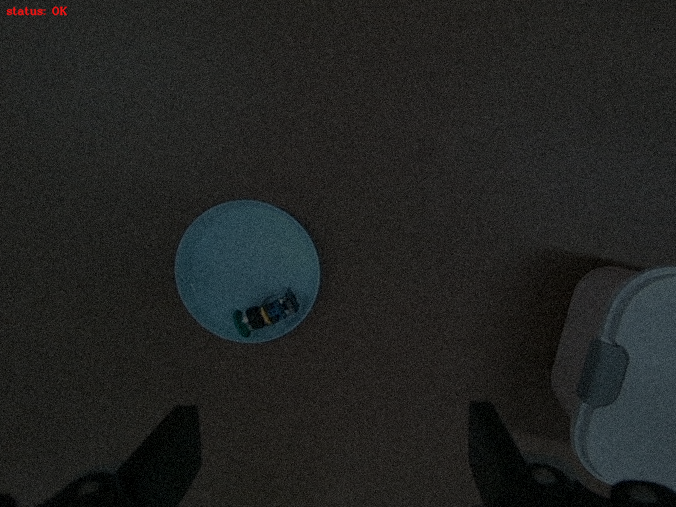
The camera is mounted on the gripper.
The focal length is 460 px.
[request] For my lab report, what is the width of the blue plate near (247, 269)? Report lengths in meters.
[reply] 0.188m
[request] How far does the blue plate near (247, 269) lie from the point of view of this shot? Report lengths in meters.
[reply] 0.597m
